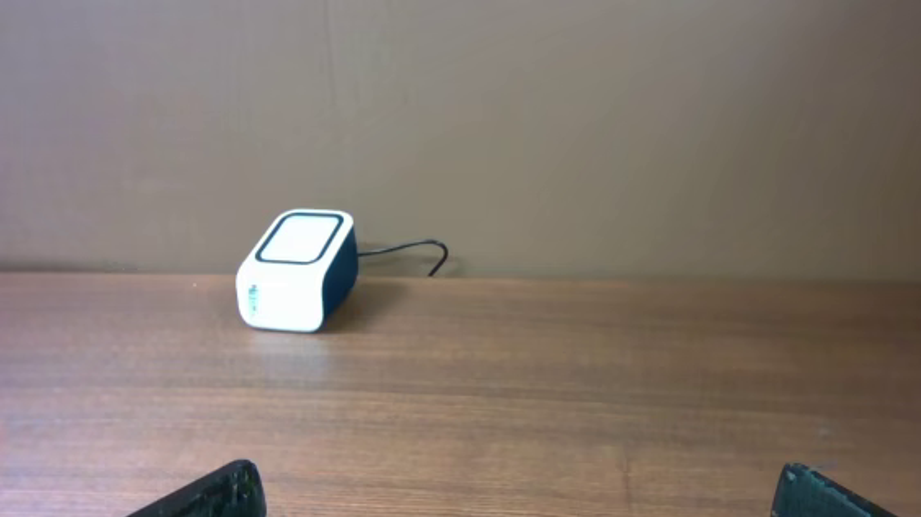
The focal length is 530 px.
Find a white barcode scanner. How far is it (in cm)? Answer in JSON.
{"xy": [296, 277], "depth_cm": 49.9}
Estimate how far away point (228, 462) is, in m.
0.359
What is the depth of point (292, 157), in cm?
60.0
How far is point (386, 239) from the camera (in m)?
0.639
